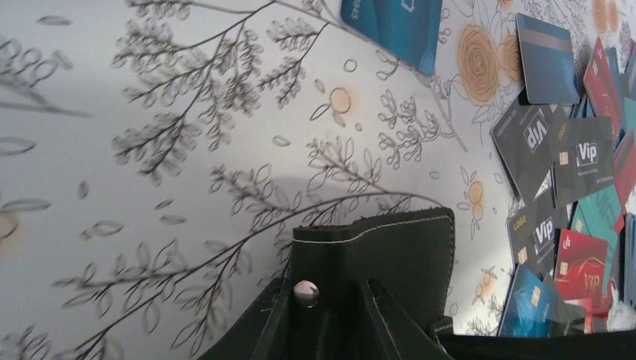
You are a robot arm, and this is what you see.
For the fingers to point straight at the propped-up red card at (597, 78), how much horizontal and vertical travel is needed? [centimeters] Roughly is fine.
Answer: Go 21 centimetres to the right and 4 centimetres up.
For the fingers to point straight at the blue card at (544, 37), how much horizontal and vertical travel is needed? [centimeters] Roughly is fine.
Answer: Go 14 centimetres to the right and 7 centimetres up.
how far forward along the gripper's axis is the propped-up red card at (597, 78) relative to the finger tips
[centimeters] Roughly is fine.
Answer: 19 centimetres in the pointing direction.
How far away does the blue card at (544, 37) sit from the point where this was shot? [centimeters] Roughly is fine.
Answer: Roughly 21 centimetres.
